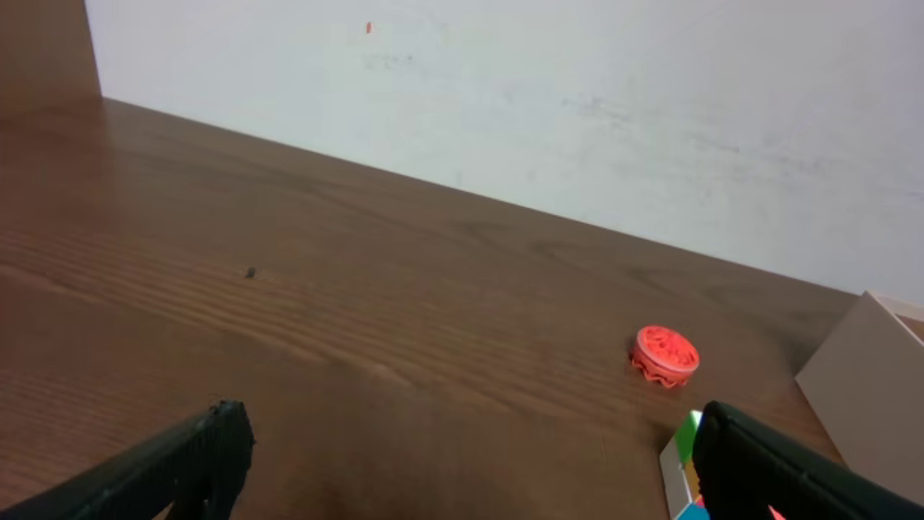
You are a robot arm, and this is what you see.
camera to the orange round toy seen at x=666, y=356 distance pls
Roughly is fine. Roughly 38 cm from the viewpoint.
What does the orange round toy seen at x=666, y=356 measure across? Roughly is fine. The orange round toy seen at x=666, y=356: about 5 cm.
